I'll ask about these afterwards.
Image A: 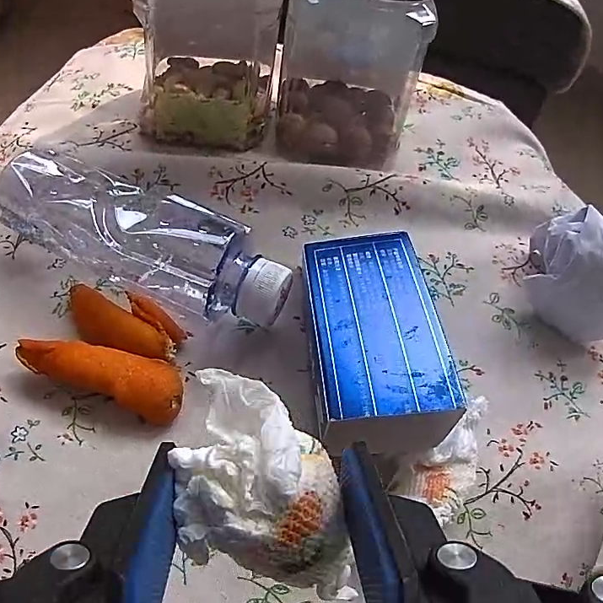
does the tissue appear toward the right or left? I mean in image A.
Right

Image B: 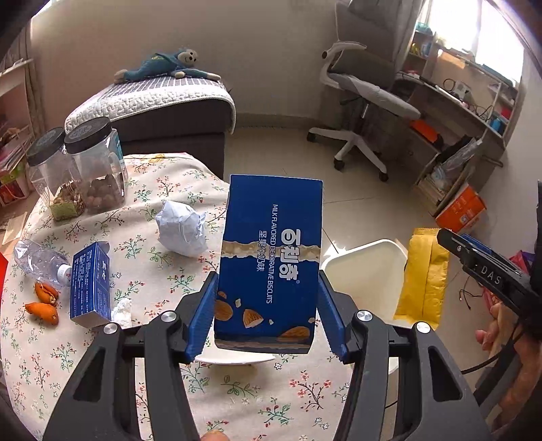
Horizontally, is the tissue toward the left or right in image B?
Left

